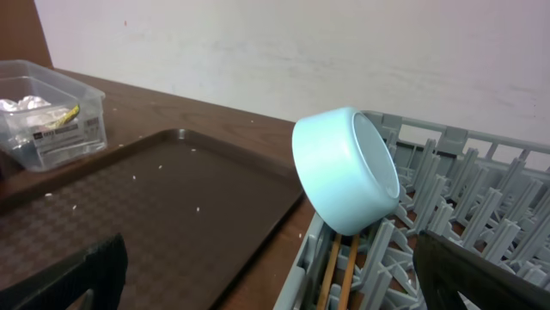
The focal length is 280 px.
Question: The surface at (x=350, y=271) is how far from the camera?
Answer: approx. 27.0 cm

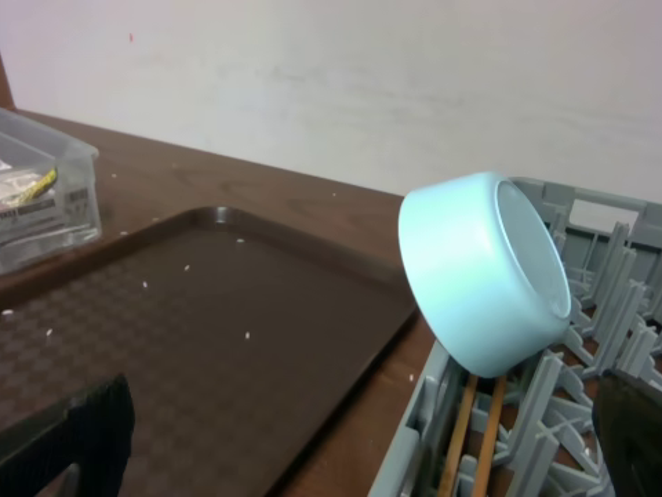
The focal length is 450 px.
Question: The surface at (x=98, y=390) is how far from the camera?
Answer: approx. 8.8 cm

